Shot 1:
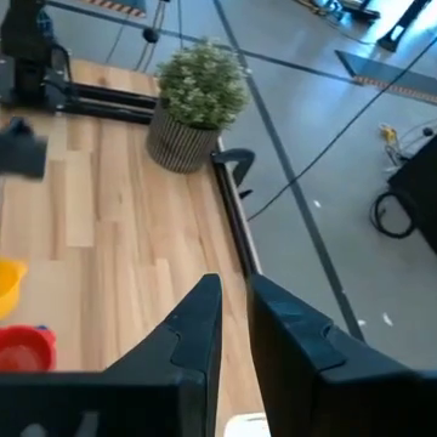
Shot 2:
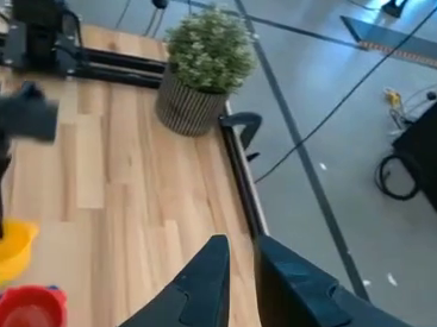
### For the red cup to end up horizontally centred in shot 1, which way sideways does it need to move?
right

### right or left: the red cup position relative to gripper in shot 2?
left

